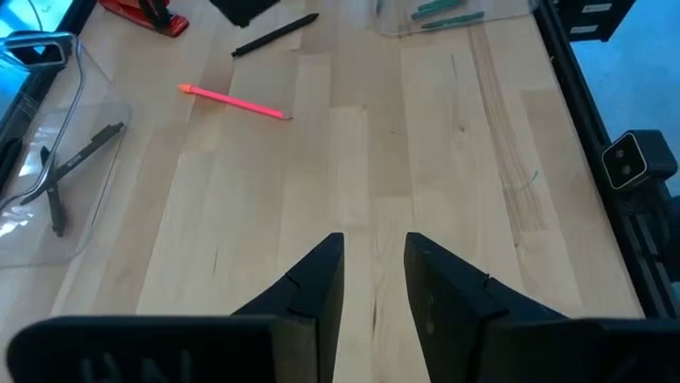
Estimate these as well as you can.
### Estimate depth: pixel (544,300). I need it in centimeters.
31.0

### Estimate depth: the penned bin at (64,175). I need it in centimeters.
43.3

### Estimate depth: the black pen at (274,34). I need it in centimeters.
51.2

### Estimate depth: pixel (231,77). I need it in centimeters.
48.7

